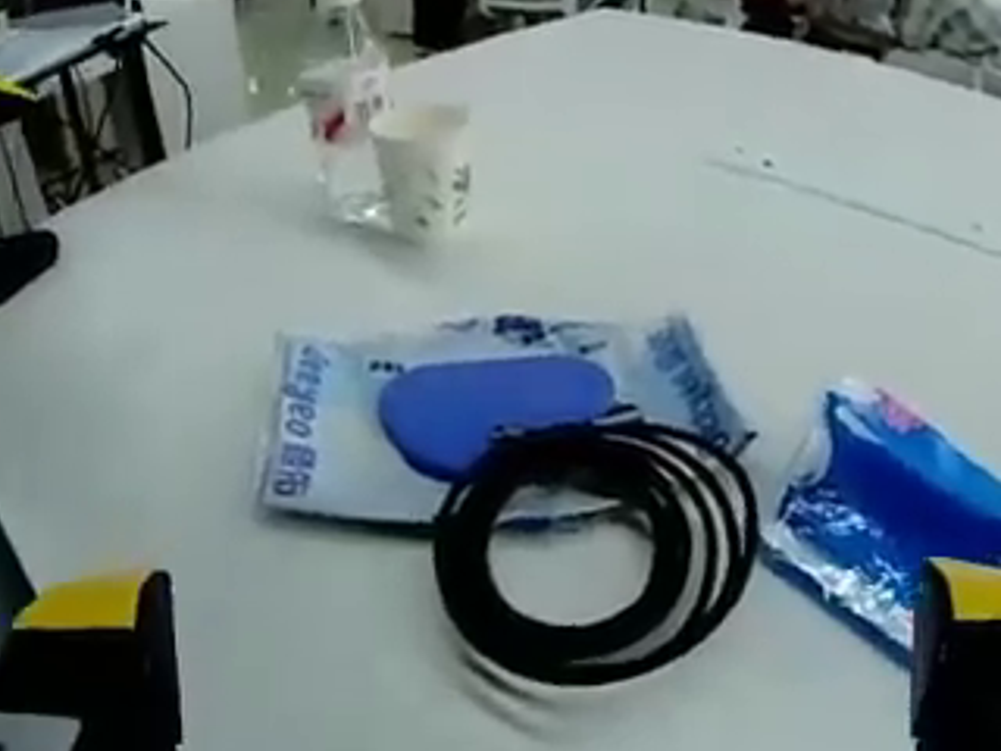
toward the paper cup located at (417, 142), the camera-relative depth direction for the blue pouch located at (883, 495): farther
Since the blue pouch won't move, the paper cup must go to the right in the image to meet it.
Vertical direction in the photo, the paper cup to the blue pouch: down.
